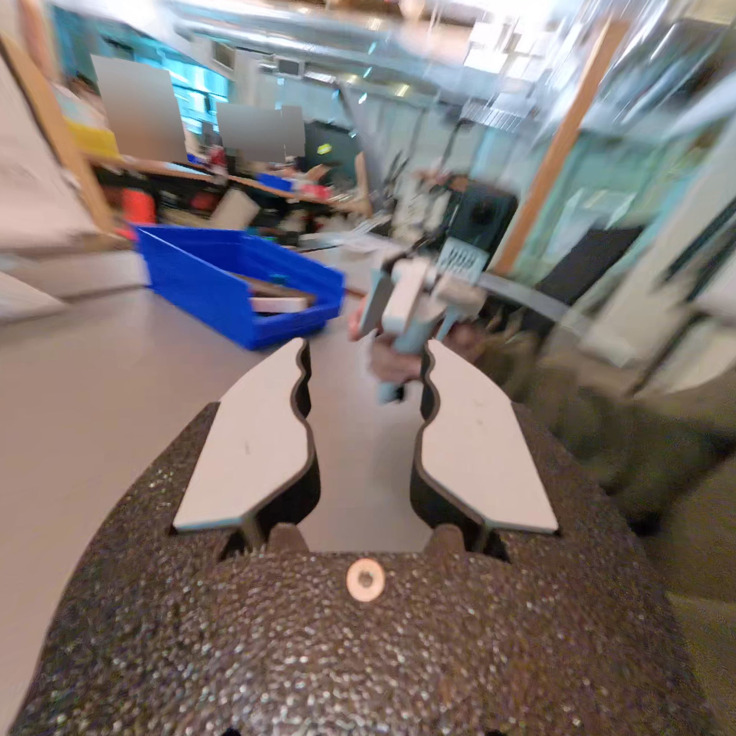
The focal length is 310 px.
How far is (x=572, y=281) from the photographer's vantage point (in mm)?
1100

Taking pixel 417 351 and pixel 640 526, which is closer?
pixel 417 351

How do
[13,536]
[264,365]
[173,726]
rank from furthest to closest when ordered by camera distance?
[13,536], [264,365], [173,726]

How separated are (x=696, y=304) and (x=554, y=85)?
528.1 centimetres

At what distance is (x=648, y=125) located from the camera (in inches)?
152.06

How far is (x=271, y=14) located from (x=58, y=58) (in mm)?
3183

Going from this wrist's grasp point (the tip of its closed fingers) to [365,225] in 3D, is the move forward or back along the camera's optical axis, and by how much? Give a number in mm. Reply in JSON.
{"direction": "forward", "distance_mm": 1141}

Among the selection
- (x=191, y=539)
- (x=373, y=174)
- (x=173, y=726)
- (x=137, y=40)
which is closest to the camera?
(x=173, y=726)

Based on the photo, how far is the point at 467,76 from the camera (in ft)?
15.752

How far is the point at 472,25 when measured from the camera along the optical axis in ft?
13.977

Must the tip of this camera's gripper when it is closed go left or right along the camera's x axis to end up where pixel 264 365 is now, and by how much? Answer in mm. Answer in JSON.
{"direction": "left", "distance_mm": 36}

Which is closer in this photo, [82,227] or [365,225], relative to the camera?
[82,227]

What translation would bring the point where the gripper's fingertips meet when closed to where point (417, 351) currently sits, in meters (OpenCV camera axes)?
(0.042, -0.003, 0.115)

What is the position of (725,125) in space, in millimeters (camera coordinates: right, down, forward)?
(3752, -2542, 3238)

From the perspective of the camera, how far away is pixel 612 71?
2.915 m

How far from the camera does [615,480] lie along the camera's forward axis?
307mm

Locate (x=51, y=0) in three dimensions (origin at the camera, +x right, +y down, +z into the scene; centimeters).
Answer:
(-449.3, -521.7, 438.4)

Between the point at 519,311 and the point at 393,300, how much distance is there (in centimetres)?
131.0

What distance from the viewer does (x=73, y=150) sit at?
398 millimetres

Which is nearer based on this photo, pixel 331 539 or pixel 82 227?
pixel 331 539

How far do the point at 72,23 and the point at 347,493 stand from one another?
797.5cm

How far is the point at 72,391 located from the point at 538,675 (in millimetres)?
408

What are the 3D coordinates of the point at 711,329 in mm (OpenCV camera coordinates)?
(3190, -358, 2870)

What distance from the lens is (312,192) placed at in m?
3.651

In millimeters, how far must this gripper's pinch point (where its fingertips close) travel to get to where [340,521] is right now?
181

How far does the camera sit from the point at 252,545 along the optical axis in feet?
0.211

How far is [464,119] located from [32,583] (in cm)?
498.0
